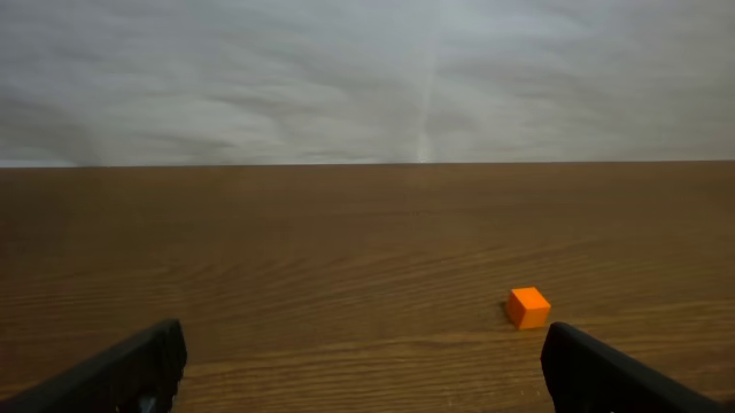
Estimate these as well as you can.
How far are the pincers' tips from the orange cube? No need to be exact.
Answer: 11 in
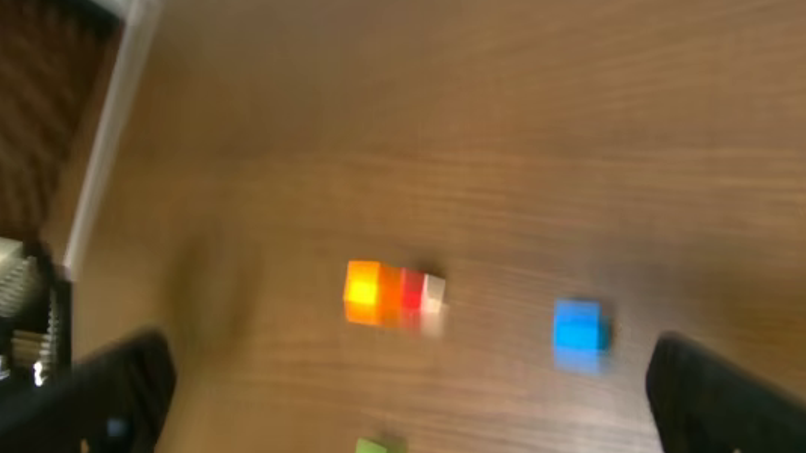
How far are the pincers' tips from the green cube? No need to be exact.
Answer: 12 in
